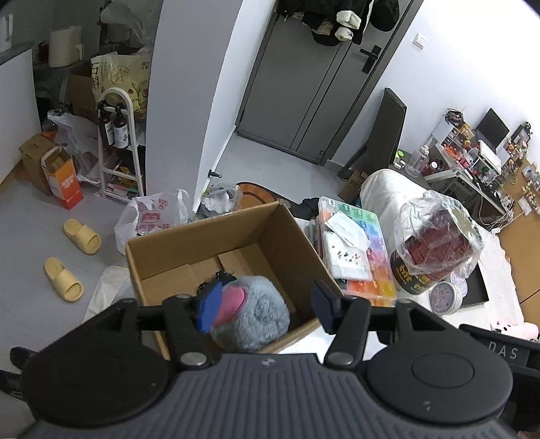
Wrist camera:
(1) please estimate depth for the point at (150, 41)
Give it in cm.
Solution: 71.7 centimeters
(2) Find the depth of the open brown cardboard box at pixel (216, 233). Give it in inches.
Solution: 12.0 inches
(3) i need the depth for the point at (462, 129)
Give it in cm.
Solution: 133.8 centimeters
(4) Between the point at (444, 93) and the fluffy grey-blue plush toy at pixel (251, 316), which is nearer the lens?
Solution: the fluffy grey-blue plush toy at pixel (251, 316)
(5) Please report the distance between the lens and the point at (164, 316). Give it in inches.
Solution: 3.2 inches
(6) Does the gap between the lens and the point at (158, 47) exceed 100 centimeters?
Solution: no
